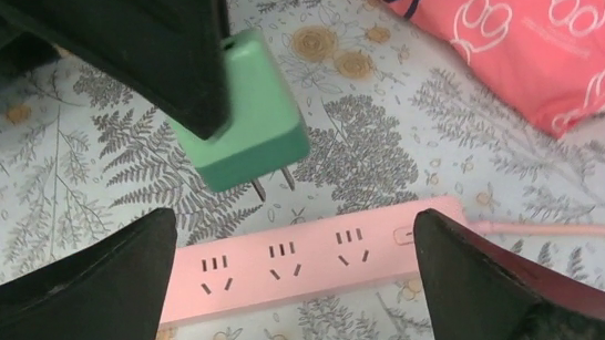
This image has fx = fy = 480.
- If the screen darkens row by row starting at the top, which of the pink power strip or the teal plug goes dark first?
- the teal plug
- When rendering a z-buffer whose values increase with distance from the camera, which has the smaller value, the teal plug or the pink power strip?
- the teal plug
